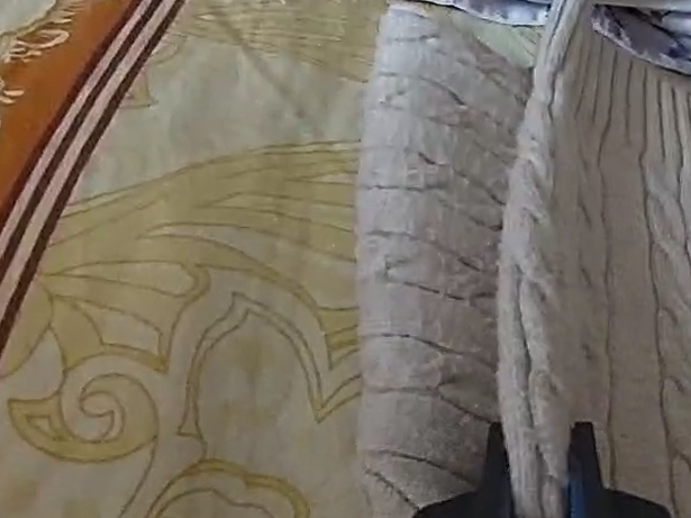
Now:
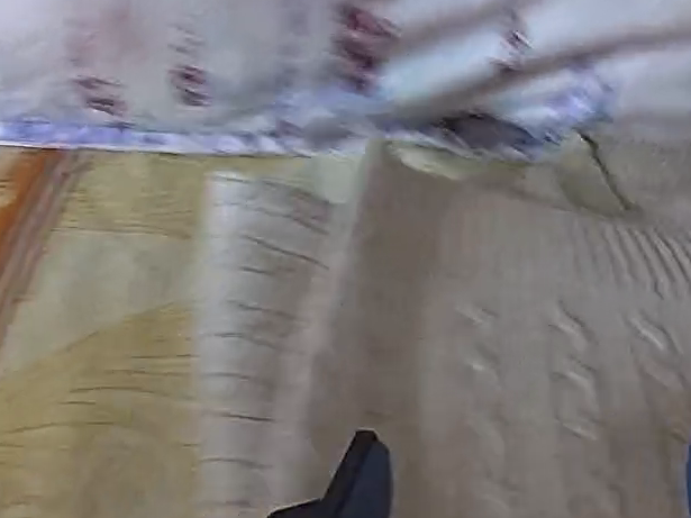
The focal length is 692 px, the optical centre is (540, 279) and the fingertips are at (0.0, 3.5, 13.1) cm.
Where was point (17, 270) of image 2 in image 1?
[122, 71]
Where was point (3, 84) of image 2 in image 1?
out of view
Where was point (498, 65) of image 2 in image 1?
out of view
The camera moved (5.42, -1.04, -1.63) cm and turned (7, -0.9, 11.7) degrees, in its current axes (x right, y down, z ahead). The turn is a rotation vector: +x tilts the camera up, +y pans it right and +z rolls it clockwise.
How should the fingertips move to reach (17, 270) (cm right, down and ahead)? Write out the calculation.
Match in image 1: (122, 71)
Lens distortion: too large to triangulate
Estimated depth ≈ 18.4 cm
Right of the camera ≈ -17.6 cm
Down from the camera ≈ -0.3 cm
Offset = (right, down, depth) - fingertips = (-17.6, -0.3, 18.4) - (0.0, 3.5, 13.1) = (-17.6, -3.8, 5.3) cm
Between the fingers? no
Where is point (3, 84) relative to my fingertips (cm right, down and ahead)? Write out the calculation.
Match in image 1: out of view, so can't triangulate
Estimated depth ≈ 19.1 cm
Right of the camera ≈ -19.9 cm
Down from the camera ≈ -7.2 cm
Offset = (right, down, depth) - fingertips = (-19.9, -7.2, 19.1) - (0.0, 3.5, 13.1) = (-19.9, -10.7, 6.0) cm
Between the fingers? no
